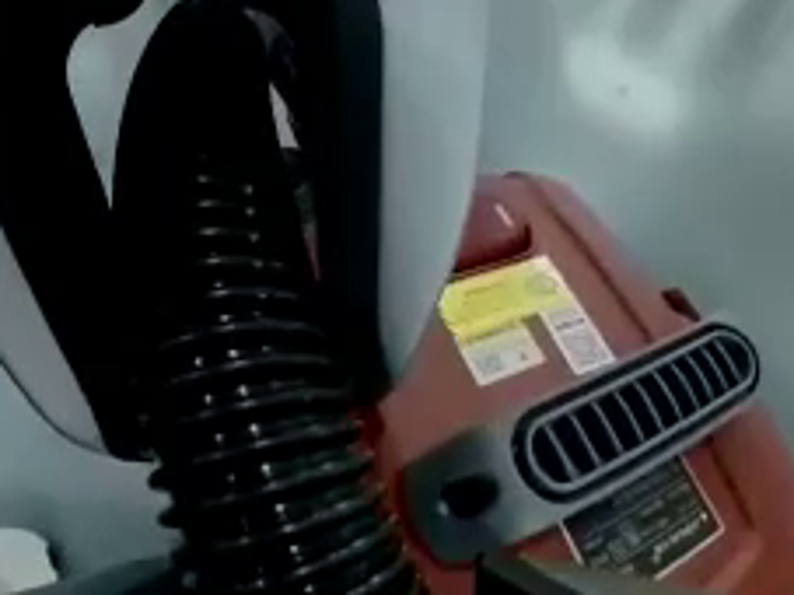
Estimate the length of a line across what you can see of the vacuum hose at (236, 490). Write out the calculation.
Physical span: about 3.3 cm
Endpoints: (164, 515), (363, 447)
Span in the image = sqrt((363 - 164)^2 + (515 - 447)^2) = 210 px
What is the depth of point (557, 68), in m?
0.997
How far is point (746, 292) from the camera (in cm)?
75.5
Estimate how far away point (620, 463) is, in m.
0.130
